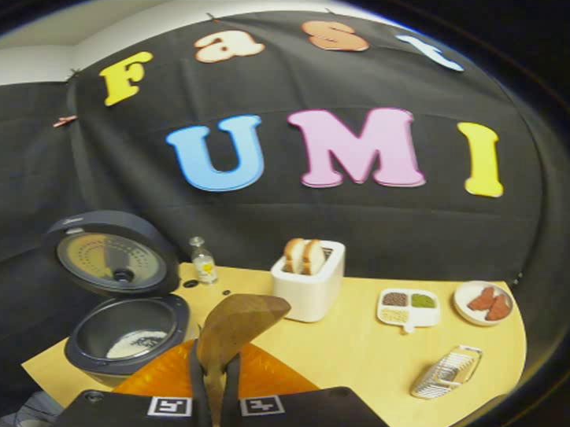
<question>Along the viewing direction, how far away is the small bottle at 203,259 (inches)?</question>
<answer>About 27.4 in</answer>
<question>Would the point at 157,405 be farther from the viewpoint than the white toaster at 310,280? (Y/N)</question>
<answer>N</answer>
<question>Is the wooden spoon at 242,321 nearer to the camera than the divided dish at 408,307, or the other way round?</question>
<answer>The wooden spoon</answer>
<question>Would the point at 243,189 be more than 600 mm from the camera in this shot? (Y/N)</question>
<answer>Y</answer>
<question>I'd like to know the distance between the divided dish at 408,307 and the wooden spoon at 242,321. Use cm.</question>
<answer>About 61.6 cm</answer>
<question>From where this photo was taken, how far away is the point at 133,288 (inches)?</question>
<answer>About 15.0 in</answer>
